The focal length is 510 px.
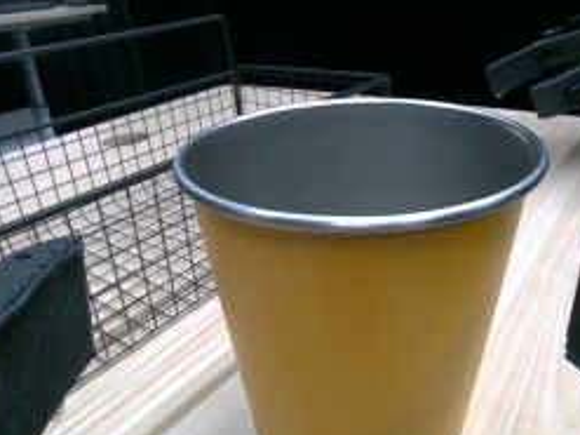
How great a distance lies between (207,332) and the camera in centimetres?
24.1

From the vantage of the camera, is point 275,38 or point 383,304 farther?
point 275,38

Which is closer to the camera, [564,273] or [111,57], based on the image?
[564,273]

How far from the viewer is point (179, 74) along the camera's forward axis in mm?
1681

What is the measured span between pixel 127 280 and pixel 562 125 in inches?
16.21

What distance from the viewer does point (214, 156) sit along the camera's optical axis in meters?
0.14

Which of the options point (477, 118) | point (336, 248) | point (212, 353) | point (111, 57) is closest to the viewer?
point (336, 248)

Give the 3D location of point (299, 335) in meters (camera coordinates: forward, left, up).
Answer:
(0.103, -0.002, -0.024)

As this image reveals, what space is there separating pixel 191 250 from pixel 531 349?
0.630 ft

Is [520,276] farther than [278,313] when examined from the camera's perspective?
Yes

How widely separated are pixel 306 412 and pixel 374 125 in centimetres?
8.9

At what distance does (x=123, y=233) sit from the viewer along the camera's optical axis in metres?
0.34

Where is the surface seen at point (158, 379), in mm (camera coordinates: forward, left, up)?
(215, 56, -69)

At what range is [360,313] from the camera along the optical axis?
3.78 inches

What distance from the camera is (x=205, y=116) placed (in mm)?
594

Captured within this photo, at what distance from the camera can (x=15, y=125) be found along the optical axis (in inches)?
79.13

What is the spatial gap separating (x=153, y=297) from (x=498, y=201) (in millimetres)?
215

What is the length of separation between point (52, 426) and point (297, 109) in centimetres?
15.3

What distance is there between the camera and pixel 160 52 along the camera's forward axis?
161.6cm

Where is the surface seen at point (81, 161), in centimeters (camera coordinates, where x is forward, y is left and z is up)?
(48.9, 20.1, 5.4)

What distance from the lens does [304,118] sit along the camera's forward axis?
160mm

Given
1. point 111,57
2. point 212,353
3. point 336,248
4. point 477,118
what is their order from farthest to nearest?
point 111,57, point 212,353, point 477,118, point 336,248
